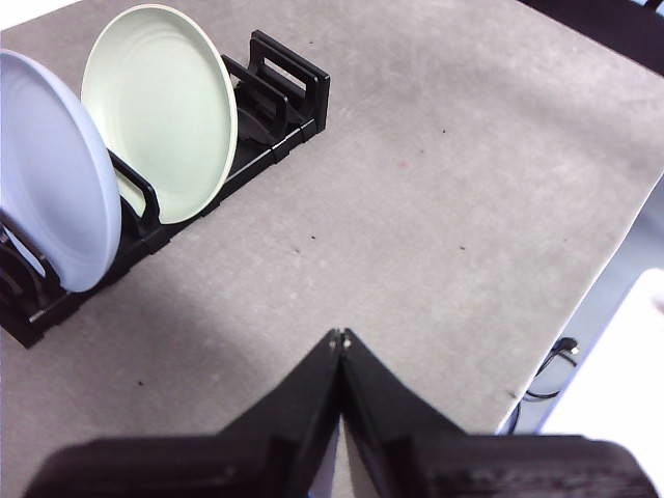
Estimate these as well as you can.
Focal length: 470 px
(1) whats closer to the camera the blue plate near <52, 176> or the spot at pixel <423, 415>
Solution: The spot at pixel <423, 415>.
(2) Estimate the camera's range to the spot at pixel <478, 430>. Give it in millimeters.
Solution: 415 millimetres.
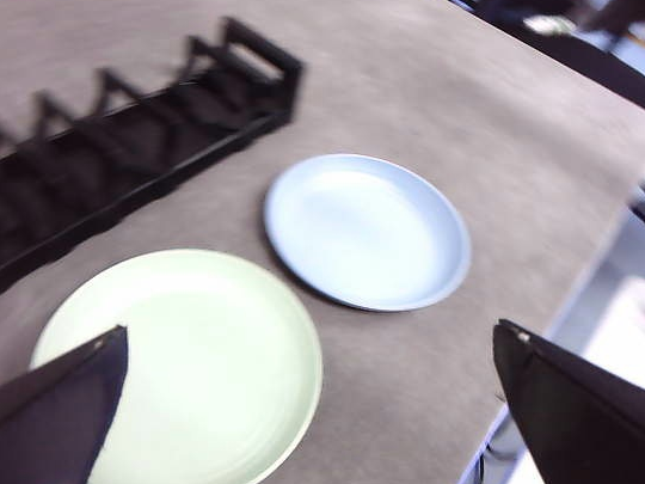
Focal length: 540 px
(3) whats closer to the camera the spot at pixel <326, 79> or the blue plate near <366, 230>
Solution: The blue plate near <366, 230>.
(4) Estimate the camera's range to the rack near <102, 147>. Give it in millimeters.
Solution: 443 millimetres.
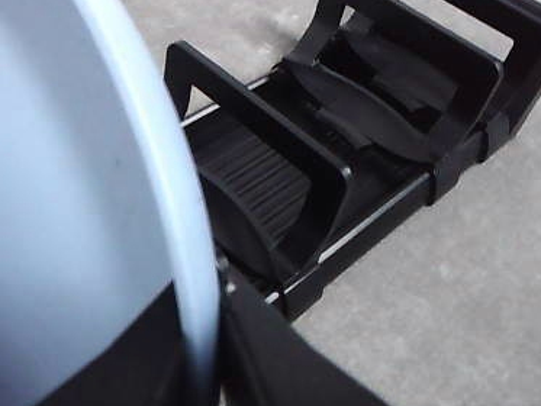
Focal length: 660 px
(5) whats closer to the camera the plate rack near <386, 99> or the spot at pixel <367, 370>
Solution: The spot at pixel <367, 370>.
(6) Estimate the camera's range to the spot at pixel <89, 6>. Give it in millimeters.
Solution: 92 millimetres.
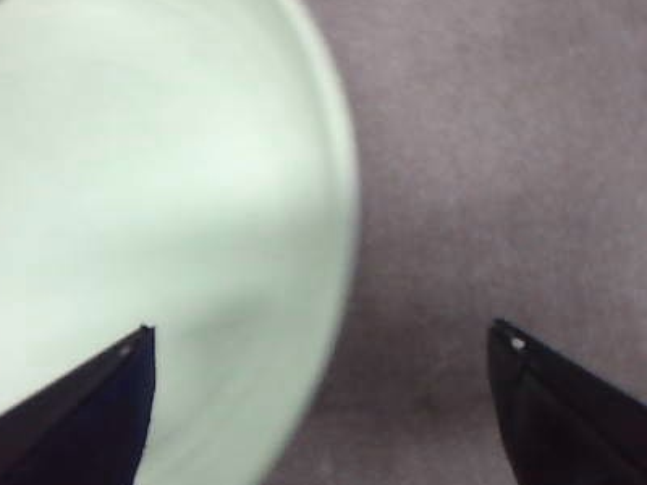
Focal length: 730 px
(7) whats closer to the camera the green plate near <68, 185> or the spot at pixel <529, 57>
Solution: The green plate near <68, 185>.
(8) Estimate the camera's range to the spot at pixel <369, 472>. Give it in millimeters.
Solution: 340 millimetres.
